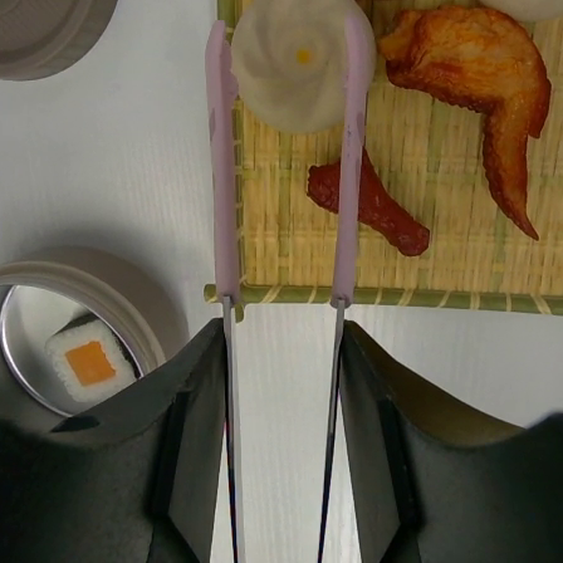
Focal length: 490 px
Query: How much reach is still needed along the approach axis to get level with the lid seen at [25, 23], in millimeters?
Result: 141 mm
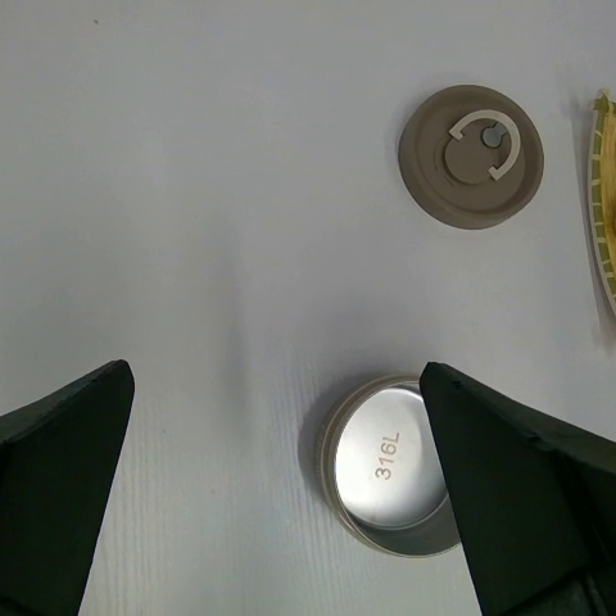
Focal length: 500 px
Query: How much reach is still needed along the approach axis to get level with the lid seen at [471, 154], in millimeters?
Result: 266 mm
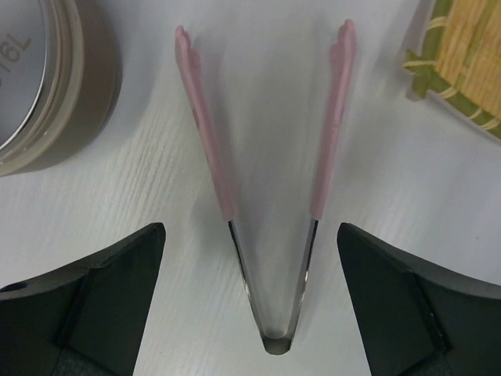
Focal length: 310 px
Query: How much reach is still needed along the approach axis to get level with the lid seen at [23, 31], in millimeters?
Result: 88 mm
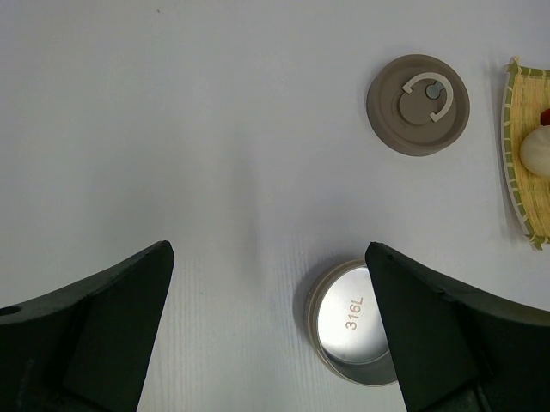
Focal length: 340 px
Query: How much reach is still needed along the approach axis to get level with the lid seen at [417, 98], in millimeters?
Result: 254 mm
